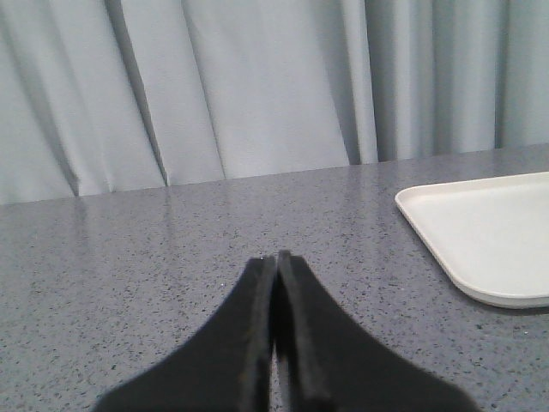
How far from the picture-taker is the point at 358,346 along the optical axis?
0.072 meters

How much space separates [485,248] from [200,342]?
325 millimetres

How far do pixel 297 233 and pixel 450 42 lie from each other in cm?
39.7

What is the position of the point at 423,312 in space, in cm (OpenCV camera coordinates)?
(9.6, 8.1, 27.5)

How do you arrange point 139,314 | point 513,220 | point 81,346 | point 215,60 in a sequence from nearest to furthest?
1. point 81,346
2. point 139,314
3. point 513,220
4. point 215,60

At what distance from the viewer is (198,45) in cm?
59.1

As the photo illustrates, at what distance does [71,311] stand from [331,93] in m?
0.438

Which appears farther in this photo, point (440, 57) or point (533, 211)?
point (440, 57)

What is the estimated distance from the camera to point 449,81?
2.068ft

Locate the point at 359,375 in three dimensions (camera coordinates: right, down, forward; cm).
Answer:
(1.3, 2.8, 6.4)

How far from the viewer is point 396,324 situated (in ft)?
0.876

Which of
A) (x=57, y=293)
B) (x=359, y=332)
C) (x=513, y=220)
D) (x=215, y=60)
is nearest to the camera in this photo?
(x=359, y=332)

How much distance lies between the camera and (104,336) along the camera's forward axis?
11.55 inches

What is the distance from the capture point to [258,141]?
0.630m

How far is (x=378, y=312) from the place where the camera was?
280 mm

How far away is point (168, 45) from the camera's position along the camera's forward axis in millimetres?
573

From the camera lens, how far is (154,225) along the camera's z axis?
49.0 cm

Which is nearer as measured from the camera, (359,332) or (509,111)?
(359,332)

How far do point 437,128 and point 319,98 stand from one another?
7.80 inches

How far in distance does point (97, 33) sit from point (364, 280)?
1.578 feet

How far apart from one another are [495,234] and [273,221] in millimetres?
213

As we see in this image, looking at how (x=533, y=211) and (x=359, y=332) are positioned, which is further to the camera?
(x=533, y=211)

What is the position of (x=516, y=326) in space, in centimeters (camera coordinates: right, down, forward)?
(14.3, 8.3, 25.1)
